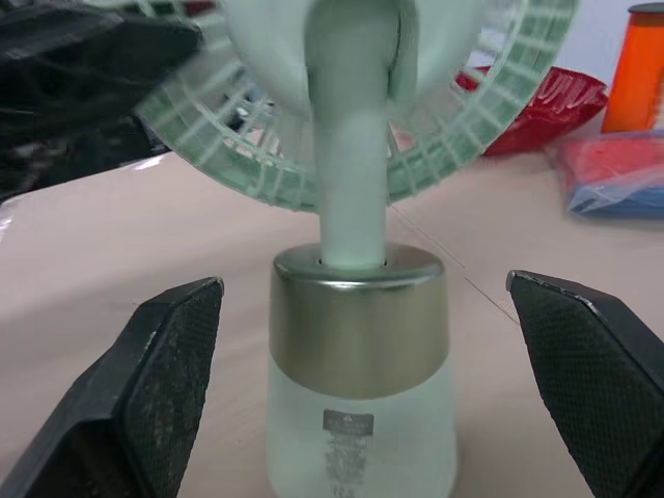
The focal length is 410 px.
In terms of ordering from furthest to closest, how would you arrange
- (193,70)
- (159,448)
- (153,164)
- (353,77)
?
(153,164), (193,70), (353,77), (159,448)

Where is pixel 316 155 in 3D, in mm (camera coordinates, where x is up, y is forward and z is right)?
(26, 112, -5)

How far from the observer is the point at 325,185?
11.5 cm

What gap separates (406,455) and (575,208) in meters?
0.287

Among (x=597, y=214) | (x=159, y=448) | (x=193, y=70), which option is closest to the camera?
(x=159, y=448)

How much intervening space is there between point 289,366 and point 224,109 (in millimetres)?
83

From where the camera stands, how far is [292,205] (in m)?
0.139

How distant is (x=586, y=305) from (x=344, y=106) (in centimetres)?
6.4

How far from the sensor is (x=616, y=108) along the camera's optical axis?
0.411 m

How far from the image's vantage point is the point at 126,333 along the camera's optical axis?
67 mm

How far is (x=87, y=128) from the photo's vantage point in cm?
10.6

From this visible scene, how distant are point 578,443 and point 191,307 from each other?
0.076 metres

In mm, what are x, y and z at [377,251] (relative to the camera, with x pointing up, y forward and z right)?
(-1, 127, 13)

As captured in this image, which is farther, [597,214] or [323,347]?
[597,214]

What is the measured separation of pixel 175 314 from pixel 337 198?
0.059 meters

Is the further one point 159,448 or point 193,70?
point 193,70

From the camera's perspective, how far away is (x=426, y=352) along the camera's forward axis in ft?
0.422

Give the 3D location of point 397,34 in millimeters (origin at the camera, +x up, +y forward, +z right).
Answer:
(45, 85, 13)

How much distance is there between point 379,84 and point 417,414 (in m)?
0.099

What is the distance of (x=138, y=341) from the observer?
64mm

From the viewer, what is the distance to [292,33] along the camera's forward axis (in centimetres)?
7.7

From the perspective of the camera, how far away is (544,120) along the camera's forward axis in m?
0.399

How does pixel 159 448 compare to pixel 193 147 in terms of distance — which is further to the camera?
pixel 193 147
